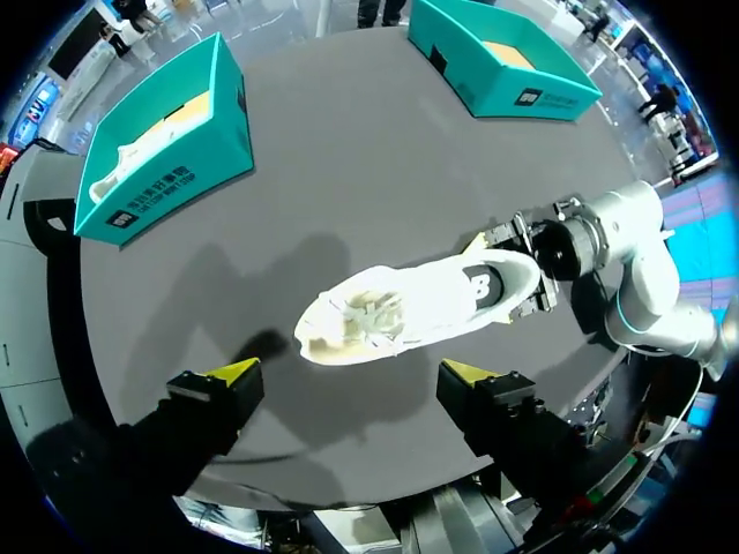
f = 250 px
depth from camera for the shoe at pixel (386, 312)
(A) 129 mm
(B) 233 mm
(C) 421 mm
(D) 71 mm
(B) 233 mm
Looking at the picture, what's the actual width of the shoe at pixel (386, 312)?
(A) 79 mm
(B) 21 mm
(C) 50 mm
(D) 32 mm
(A) 79 mm
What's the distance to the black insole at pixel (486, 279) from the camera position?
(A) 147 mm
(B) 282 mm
(B) 282 mm
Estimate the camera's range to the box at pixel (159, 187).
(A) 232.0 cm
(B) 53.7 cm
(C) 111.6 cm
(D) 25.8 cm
(D) 25.8 cm
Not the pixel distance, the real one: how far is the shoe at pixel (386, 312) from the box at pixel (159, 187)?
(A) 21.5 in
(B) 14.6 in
(B) 14.6 in
